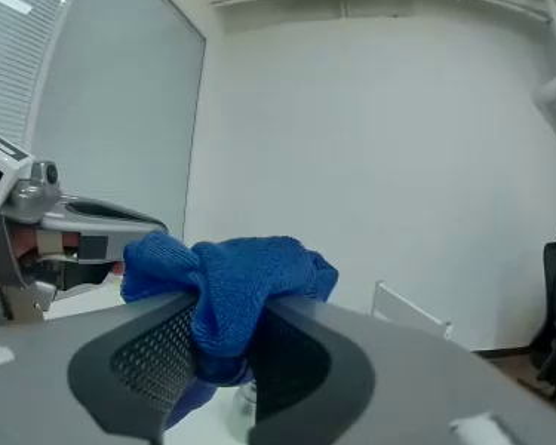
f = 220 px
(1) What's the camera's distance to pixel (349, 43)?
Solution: Looks like 1346 millimeters.
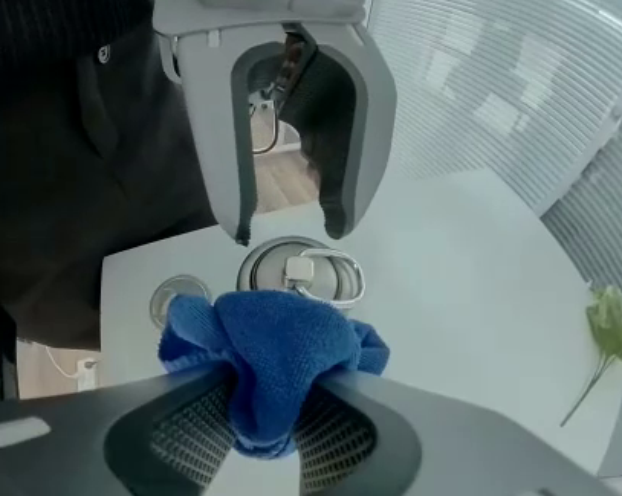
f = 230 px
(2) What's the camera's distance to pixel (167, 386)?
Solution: Looks like 64 millimeters.
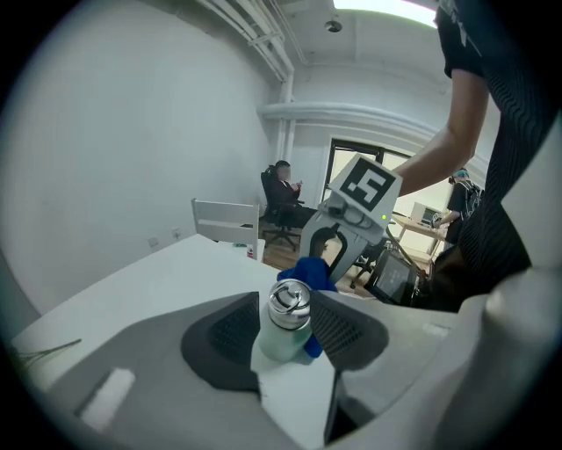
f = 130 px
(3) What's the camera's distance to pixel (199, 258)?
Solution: Looks like 341 millimeters.
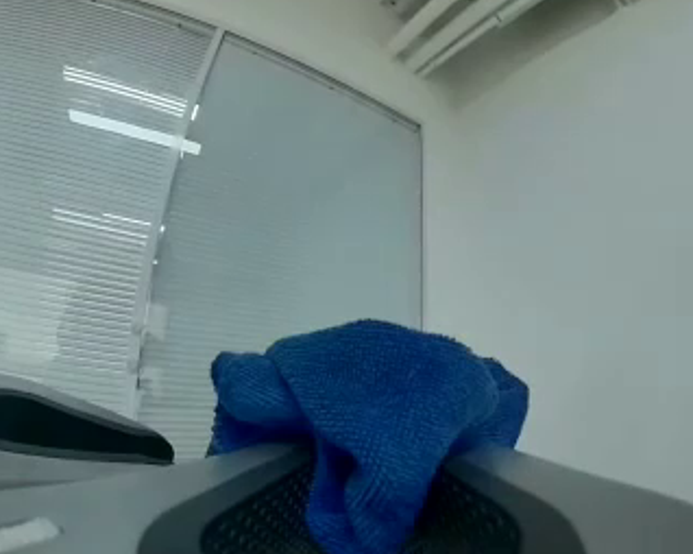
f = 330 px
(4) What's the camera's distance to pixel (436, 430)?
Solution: Looks like 83 millimeters.
